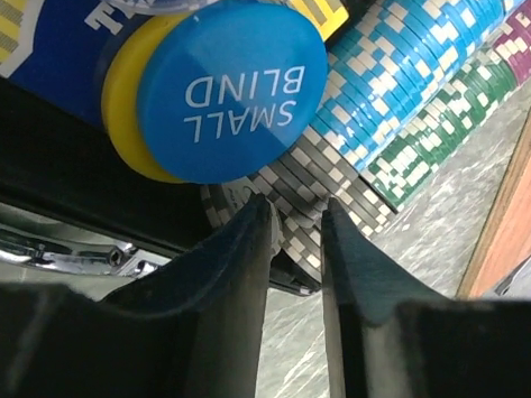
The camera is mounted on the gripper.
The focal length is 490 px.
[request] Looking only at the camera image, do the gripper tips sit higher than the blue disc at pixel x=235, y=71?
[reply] no
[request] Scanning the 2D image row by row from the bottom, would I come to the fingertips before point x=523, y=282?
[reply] no
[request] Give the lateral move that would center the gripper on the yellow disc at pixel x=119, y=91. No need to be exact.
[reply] left: 36 mm
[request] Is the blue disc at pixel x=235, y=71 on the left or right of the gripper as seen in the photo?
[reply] left
